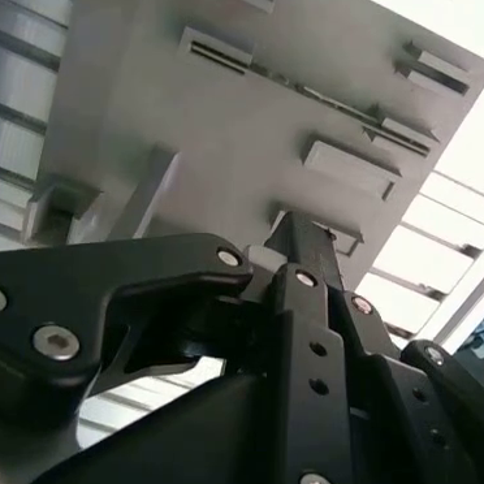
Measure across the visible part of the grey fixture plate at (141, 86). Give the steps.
Real size: about 21.8 cm
Edge pixels: (61, 62), (440, 152)
Size in the image = sqrt((440 - 61)^2 + (152 - 62)^2) = 390 px
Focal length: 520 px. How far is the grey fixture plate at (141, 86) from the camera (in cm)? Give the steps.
Distance from the camera = focal length * real size / size in the image = 520 * 21.8 / 390 = 29.1 cm
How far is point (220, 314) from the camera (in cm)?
11.8
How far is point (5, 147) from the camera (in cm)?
30.8
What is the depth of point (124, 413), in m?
0.429
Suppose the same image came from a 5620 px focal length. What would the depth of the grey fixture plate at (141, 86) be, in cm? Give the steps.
Distance from the camera = focal length * real size / size in the image = 5620 * 21.8 / 390 = 314.1 cm
